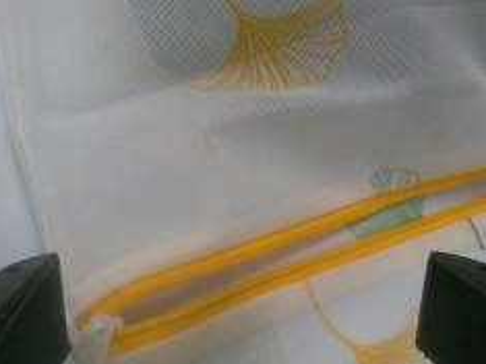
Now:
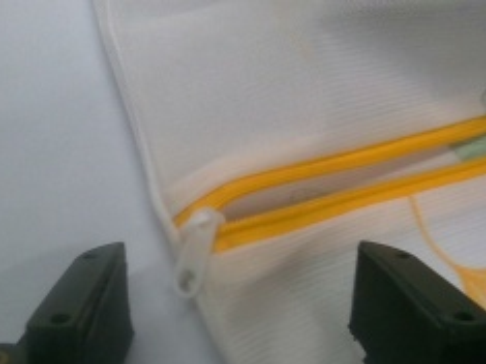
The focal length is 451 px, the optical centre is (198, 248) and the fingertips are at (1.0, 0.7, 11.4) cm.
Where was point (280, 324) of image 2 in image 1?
out of view
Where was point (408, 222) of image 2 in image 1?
[305, 305]
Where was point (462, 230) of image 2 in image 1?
[356, 308]
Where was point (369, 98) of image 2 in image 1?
[269, 186]
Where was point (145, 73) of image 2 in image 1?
[51, 174]
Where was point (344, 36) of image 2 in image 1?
[240, 134]
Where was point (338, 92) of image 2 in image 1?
[239, 182]
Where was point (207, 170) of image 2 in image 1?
[108, 272]
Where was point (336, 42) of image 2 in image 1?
[233, 140]
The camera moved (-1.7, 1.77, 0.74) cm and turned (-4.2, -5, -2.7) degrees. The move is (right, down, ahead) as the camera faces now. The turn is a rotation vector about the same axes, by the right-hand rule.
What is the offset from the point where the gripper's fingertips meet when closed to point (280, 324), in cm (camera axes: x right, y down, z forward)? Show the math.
Match in image 1: out of view, so can't triangulate
Depth ≈ 11.6 cm
Right of the camera = (x − centre x) × depth / focal length = (280 − 198) × 11.6 / 451 = 2.1 cm
Down from the camera = (y − centre y) × depth / focal length = (324 − 248) × 11.6 / 451 = 2.0 cm
Offset = (right, down, depth) − fingertips = (2.1, 2.0, 11.6) − (1.0, 0.7, 11.4) = (1.1, 1.3, 0.2) cm
Would closing now pinch that exact spot? maybe
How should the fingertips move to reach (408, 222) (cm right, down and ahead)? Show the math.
Match in image 1: (305, 305)
Lens distortion: small
Without the rotation = (305, 305) rotated by (4.2, 5, 2.7) degrees = (345, 279)
Parallax in x = 345 − 408 = -63 px
Pixels from centre = 345 − 198 = 147 px
Depth = (focal length × move right − pixels from centre × move ahead) / parallax = (451 × (-1.7) − 147 × 0.74) / (-63) = (-766.7 − 108.78) / (-63) = -875.48 / (-63) = 13.9 cm
Right of the camera = (x − centre x) × depth / focal length = (408 − 198) × 13.9 / 451 = 6.5 cm
Down from the camera = (y − centre y) × depth / focal length = (222 − 248) × 13.9 / 451 = -0.8 cm
Offset = (right, down, depth) − fingertips = (6.5, -0.8, 13.9) − (1.0, 0.7, 11.4) = (5.5, -1.5, 2.5) cm
Would closing now pinch that exact spot? no
